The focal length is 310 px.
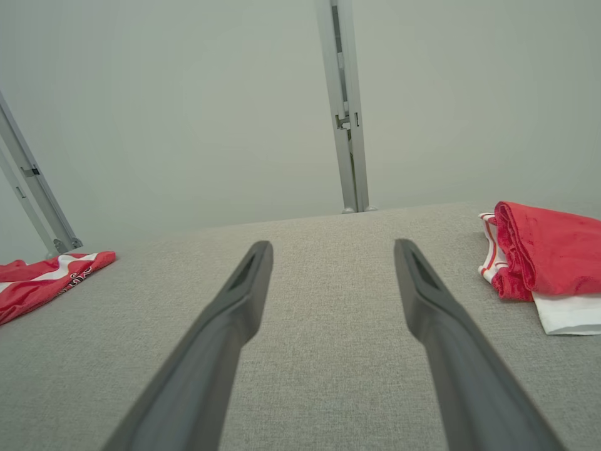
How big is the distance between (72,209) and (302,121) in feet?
2.807

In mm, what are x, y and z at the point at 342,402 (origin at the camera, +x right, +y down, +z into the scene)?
(32, 136, 234)

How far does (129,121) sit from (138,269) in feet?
2.001

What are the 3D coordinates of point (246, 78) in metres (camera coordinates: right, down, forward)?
(-0.137, -0.376, 0.798)

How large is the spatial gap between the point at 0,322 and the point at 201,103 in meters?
0.642

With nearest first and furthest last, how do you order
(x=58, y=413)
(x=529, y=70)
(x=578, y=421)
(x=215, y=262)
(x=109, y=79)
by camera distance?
(x=578, y=421) → (x=58, y=413) → (x=215, y=262) → (x=529, y=70) → (x=109, y=79)

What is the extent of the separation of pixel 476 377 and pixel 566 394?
0.750 ft

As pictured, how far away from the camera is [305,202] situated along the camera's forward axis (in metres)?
0.912

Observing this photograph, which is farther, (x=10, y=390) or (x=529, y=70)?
(x=529, y=70)

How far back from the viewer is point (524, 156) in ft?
2.372

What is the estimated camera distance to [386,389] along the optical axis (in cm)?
23.5

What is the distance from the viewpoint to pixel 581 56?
608mm

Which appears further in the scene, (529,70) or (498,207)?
(529,70)

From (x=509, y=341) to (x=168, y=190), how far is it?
96.4 centimetres

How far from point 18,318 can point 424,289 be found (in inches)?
21.72

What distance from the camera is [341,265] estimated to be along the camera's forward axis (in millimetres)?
383

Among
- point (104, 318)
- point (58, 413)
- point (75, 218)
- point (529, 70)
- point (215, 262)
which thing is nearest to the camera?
point (58, 413)

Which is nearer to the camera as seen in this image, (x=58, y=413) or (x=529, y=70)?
(x=58, y=413)

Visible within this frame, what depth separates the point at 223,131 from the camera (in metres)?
0.869

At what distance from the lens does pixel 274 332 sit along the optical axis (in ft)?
1.005

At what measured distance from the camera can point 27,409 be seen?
292mm

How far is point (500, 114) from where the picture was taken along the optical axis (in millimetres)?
700

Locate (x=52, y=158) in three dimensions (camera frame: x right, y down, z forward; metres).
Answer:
(-0.790, -0.213, 1.014)
